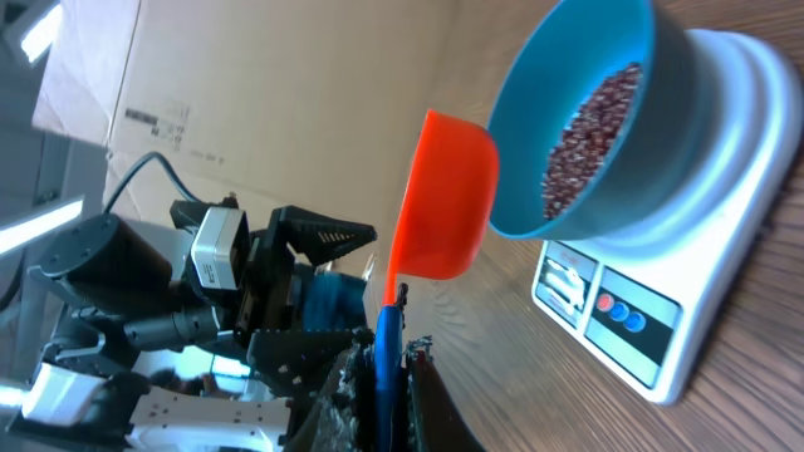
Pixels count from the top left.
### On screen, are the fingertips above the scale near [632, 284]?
nope

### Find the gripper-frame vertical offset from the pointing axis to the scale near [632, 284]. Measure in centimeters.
7.4 down

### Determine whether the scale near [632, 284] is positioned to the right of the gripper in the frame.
yep

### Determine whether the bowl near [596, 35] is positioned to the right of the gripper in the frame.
yep

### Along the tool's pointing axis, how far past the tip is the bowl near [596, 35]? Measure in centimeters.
24.2

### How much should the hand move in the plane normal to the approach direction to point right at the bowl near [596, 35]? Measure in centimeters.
13.7 right, 7.3 up

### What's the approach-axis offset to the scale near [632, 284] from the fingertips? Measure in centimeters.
15.3

